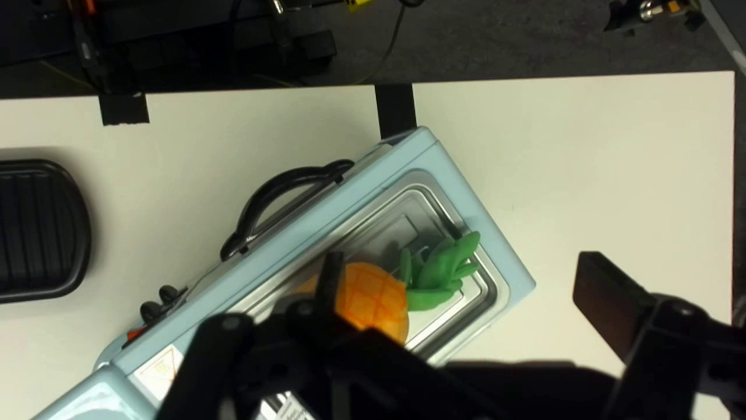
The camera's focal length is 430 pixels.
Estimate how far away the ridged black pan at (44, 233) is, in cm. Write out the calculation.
Real size ≈ 15.3 cm
Edges: (46, 160), (46, 298)
Size in pixels = 298 - 160 = 138 px
Depth = focal length · real size / size in pixels = 430 · 15.3 / 138 = 47.7 cm
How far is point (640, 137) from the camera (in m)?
0.618
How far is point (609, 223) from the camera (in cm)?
62.1
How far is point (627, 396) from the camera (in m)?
0.076
